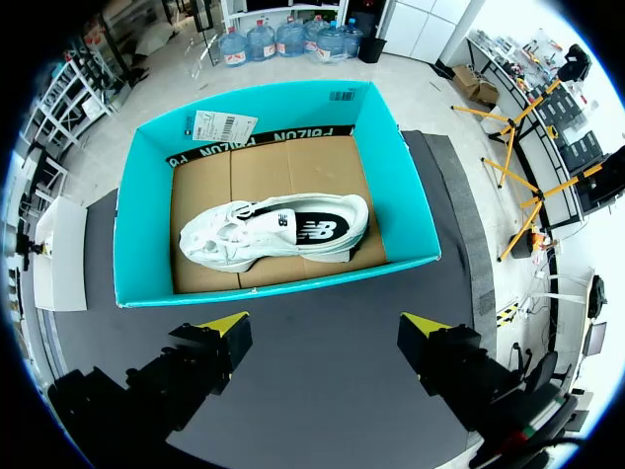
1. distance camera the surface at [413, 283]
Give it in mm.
Approx. 339 mm
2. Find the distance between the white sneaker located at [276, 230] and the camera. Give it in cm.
Approx. 25.7 cm
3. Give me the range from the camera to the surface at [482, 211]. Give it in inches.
Approx. 48.5 in
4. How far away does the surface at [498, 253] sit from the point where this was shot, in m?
Approx. 1.159 m
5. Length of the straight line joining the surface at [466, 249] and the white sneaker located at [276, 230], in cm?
Approx. 39.3 cm
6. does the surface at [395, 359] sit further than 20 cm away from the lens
Yep
